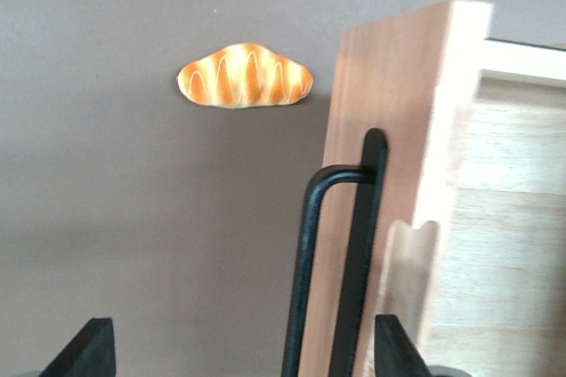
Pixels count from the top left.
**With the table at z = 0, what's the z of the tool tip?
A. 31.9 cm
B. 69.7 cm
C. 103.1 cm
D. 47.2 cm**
A. 31.9 cm

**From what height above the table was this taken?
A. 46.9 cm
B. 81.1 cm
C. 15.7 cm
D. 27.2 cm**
A. 46.9 cm

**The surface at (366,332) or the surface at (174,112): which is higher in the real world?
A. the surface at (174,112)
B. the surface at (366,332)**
B. the surface at (366,332)

